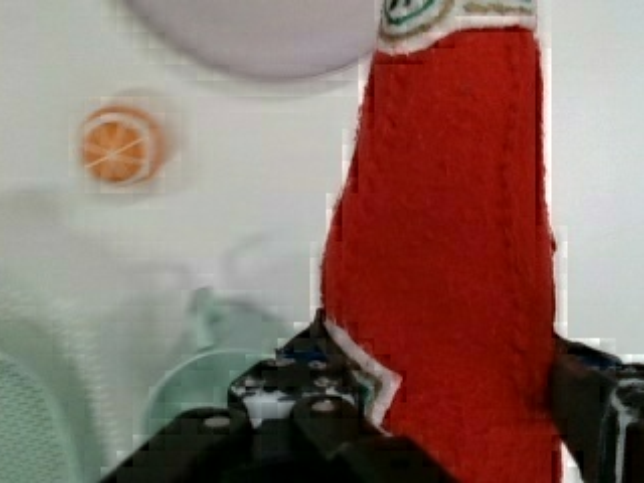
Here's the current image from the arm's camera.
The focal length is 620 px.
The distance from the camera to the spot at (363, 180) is one hundred forty-two millimetres.
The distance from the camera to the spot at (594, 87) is four hundred fifty-four millimetres.
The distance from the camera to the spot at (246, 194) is four hundred fifty-five millimetres.
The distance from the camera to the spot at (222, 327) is four hundred thirty-two millimetres.
